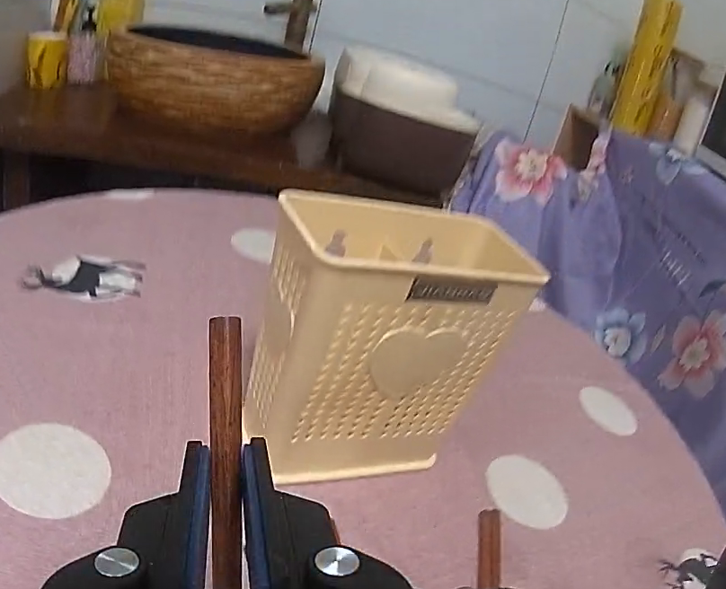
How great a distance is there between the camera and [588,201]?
96.5 cm

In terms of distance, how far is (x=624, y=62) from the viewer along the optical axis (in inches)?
50.72

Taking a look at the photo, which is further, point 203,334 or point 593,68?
point 593,68

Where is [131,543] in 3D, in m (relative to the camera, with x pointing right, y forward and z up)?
(-0.036, 0.077, -0.041)

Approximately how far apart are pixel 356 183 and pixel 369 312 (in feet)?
2.022

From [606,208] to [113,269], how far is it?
93.6 cm

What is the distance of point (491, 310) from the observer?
0.291m

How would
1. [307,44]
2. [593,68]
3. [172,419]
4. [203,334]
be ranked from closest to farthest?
[172,419]
[203,334]
[307,44]
[593,68]

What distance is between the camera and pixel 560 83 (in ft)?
4.317

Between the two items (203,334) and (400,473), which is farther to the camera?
(203,334)

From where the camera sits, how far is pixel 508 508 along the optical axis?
35.7 cm

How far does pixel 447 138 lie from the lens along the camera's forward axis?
81.4 centimetres

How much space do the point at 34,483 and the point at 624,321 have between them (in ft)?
3.502

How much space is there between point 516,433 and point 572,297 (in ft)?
1.829

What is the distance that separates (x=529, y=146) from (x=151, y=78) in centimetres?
64.6

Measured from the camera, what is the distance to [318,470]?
0.324 metres

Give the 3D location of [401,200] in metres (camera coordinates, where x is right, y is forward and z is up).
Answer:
(0.064, 0.873, 0.148)

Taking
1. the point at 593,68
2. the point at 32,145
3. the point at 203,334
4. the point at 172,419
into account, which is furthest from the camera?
the point at 593,68

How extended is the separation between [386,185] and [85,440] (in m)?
0.662

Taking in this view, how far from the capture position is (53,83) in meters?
0.909

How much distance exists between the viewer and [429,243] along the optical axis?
33.3cm

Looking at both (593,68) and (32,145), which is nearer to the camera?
(32,145)

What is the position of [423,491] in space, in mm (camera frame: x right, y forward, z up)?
(44, 347, -128)
